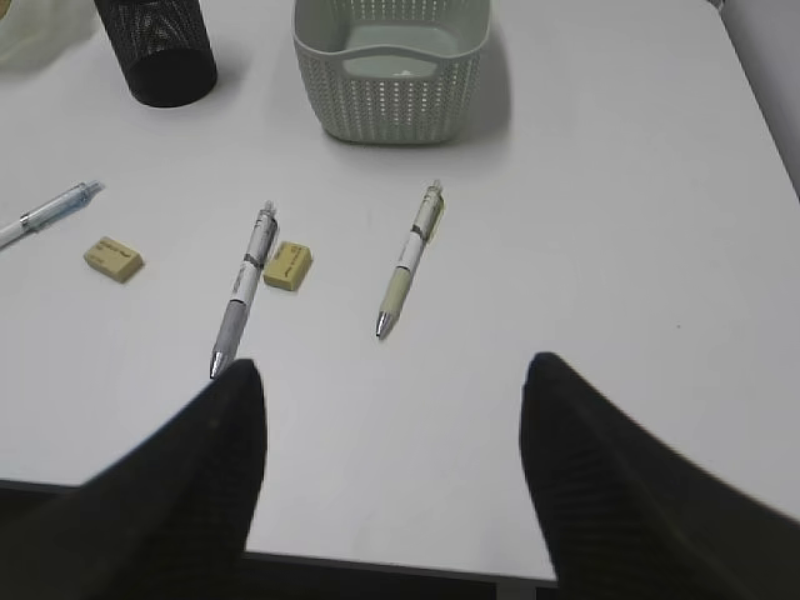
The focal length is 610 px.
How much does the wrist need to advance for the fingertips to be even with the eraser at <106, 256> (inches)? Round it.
about 11in
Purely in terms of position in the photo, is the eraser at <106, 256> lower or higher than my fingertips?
higher
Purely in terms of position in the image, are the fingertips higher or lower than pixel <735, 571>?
higher
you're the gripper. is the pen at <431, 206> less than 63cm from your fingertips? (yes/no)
yes
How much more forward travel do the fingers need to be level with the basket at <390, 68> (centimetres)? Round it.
about 39cm
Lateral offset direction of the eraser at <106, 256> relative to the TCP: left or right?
left
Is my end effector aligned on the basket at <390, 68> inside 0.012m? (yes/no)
no
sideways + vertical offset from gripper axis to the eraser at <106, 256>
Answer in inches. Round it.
7in left, 3in down
